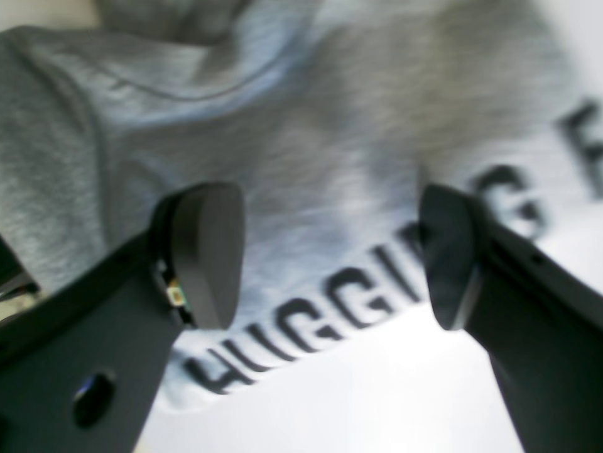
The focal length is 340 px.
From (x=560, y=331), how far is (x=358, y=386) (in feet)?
0.473

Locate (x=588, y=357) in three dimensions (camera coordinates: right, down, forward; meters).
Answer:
(0.046, 0.021, 0.052)

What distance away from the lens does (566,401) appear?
0.187 feet

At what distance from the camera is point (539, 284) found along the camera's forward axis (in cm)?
6.1

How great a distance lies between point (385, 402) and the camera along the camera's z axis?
0.182 metres

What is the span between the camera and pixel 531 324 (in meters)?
0.063

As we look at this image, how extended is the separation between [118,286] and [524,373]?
0.083 m

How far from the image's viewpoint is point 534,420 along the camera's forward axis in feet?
0.215

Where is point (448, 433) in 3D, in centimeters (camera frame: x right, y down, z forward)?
(7.9, 11.0, 17.7)

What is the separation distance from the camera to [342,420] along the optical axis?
18.8 cm

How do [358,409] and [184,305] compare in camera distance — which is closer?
[184,305]

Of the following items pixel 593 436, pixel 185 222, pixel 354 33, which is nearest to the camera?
pixel 593 436

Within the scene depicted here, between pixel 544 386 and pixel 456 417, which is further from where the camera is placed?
pixel 456 417

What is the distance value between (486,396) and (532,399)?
0.129 metres

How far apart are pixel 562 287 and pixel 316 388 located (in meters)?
0.153

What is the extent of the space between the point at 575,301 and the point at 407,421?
156mm

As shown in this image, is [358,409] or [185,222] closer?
[185,222]

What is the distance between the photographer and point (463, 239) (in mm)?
80

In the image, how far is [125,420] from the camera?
7.4 centimetres

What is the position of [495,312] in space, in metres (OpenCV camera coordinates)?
(0.043, 0.019, 0.072)

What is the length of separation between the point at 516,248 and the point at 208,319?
0.075m

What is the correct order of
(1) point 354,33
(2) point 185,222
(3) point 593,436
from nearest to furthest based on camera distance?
(3) point 593,436
(2) point 185,222
(1) point 354,33

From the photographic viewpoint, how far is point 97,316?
65 millimetres
